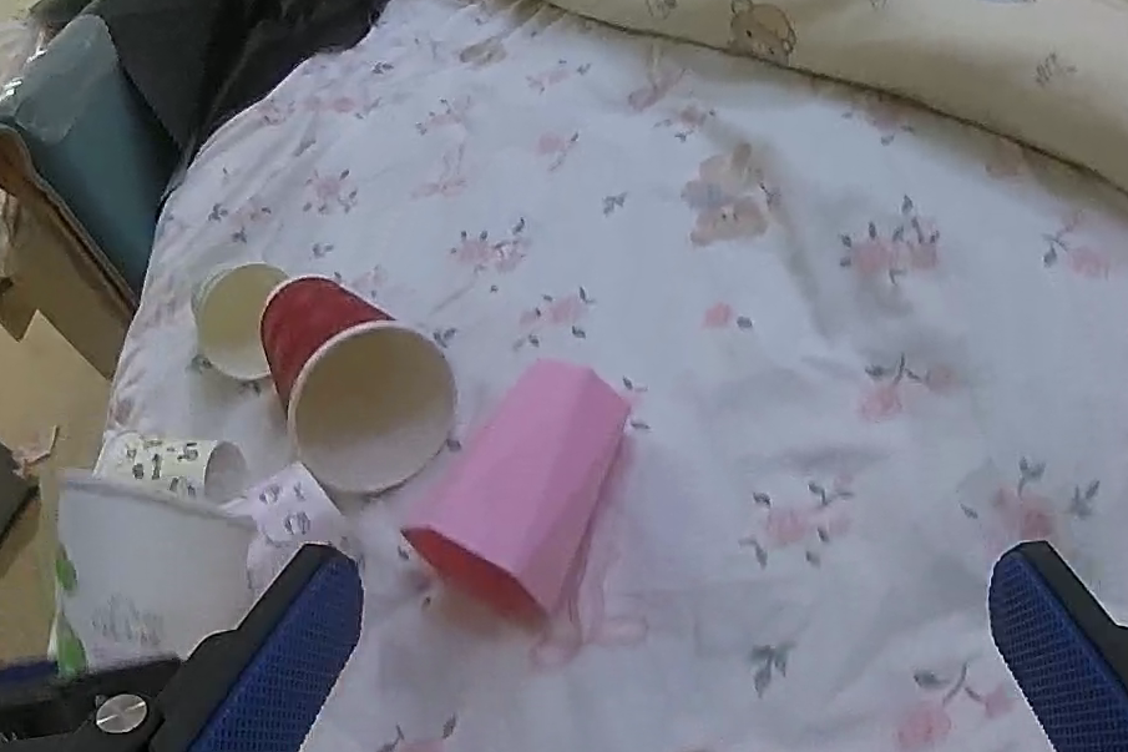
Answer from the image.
Suppose scene points in front of the lens get negative z values. Which object's z is the maximum of the two, the white paper cup near [231, 298] or the pink cup near [507, 518]? Format: JSON
Answer: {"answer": "the pink cup"}
Rotating the picture 90 degrees counterclockwise, which would sit farther left, the white paper cup near [231, 298] or the pink cup near [507, 518]? Format: JSON
Answer: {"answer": "the white paper cup"}
From the camera's view, a person staring at the pink cup near [507, 518] hears 'look at the white paper cup near [231, 298]'. Which way do they turn, right or left? Format: JSON
Answer: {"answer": "left"}
Rotate the picture 270 degrees clockwise. Does the pink cup near [507, 518] end up above or below the white paper cup near [231, 298]? Format: JSON
Answer: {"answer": "above"}
If the pink cup near [507, 518] were perfectly sharp in this shot, would any blur on the white paper cup near [231, 298] come from it being behind the focus or in front of the focus? Format: JSON
Answer: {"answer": "behind the focus"}
